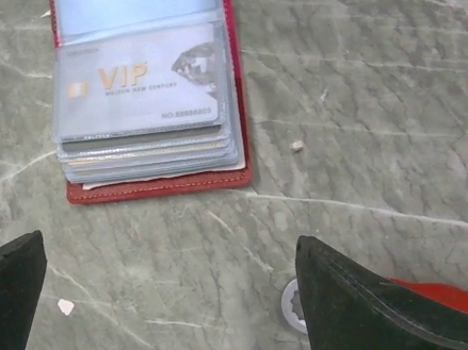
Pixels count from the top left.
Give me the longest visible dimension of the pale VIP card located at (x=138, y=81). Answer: approx. 91 mm
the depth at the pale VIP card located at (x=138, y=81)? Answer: approx. 240 mm
